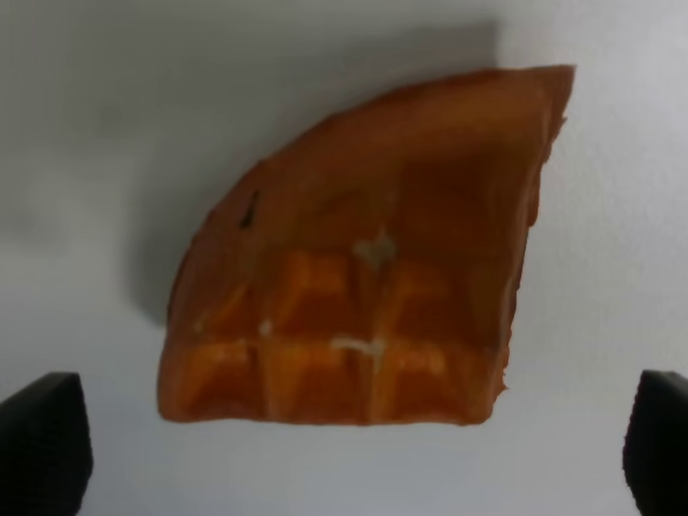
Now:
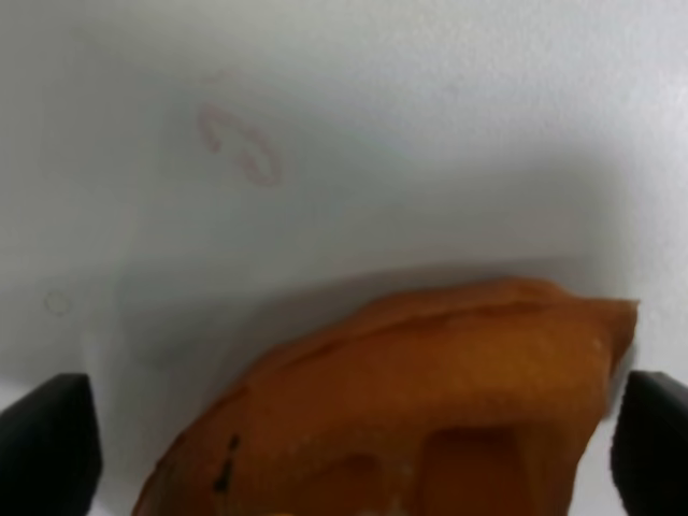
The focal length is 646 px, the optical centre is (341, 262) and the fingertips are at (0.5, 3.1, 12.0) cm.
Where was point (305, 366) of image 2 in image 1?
[313, 137]
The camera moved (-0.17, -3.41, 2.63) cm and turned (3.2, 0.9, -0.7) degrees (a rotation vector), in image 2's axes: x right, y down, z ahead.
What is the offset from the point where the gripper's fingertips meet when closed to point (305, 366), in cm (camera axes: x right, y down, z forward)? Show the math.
Match in image 1: (313, 137)
Lens distortion: small
With the camera's turn undone = (313, 137) rotated by (-3.2, -0.9, 0.7) degrees = (304, 174)
Parallax in y = 174 − 366 = -192 px
Pixels from centre = 174 − 262 = -88 px
Depth = (focal length × move down − pixels from centre × move ahead) ÷ parallax = (646 × (-3.41) − (-88) × 2.63) ÷ (-192) = (-2202.86 − (-231.44)) ÷ (-192) = -1971.42 ÷ (-192) = 10.3 cm
Right of the camera = (x − centre x) × depth ÷ focal length = (305 − 341) × 10.3 ÷ 646 = -0.6 cm
Down from the camera = (y − centre y) × depth ÷ focal length = (366 − 262) × 10.3 ÷ 646 = 1.7 cm
From the fingertips = (right, down, depth) − fingertips = (-0.6, 1.7, 10.3) − (0.5, 3.1, 12.0) = (-1.1, -1.4, -1.7) cm
Would the fingertips close on that exact spot? no
